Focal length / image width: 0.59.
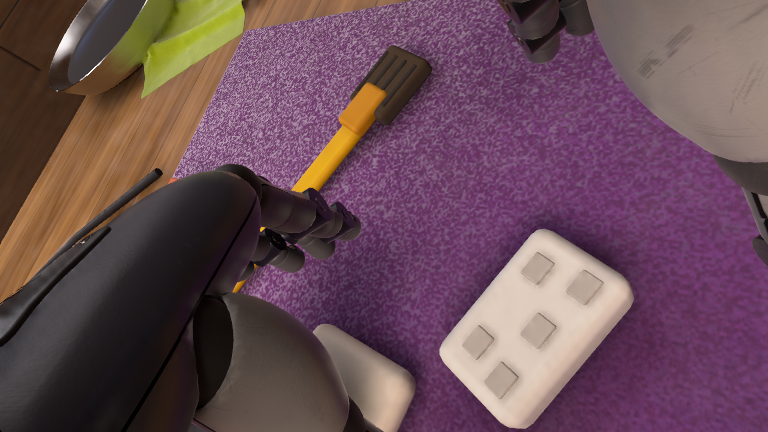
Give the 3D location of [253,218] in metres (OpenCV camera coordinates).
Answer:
(-0.035, 0.001, 0.123)

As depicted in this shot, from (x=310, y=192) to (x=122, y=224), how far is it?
8.3cm

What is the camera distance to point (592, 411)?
12.41 inches

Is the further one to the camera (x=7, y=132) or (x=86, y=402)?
(x=7, y=132)

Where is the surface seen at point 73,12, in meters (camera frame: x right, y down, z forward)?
(-0.991, -0.650, 1.464)

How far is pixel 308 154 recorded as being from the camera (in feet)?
1.92

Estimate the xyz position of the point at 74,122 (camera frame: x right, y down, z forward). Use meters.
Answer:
(-0.762, -0.230, 1.128)

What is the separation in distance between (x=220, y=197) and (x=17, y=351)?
0.06m

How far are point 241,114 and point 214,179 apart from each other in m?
0.63

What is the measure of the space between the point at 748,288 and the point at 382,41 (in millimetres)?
472

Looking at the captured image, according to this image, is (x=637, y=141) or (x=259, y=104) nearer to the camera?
(x=637, y=141)

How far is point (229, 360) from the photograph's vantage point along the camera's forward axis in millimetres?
92

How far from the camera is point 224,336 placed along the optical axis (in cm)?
9.2

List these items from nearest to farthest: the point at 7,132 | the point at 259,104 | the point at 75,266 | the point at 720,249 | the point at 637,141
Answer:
the point at 75,266
the point at 720,249
the point at 637,141
the point at 259,104
the point at 7,132

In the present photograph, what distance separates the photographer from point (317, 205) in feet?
0.59

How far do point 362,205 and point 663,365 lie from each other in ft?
1.01

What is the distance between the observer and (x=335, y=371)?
4.43 inches

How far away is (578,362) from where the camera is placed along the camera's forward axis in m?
0.31

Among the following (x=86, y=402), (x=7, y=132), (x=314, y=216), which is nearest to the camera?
(x=86, y=402)

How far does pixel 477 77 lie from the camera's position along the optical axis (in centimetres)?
48.9

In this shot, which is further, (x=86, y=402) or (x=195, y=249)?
(x=195, y=249)

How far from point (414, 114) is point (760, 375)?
373 mm

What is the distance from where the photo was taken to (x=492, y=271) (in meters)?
0.39
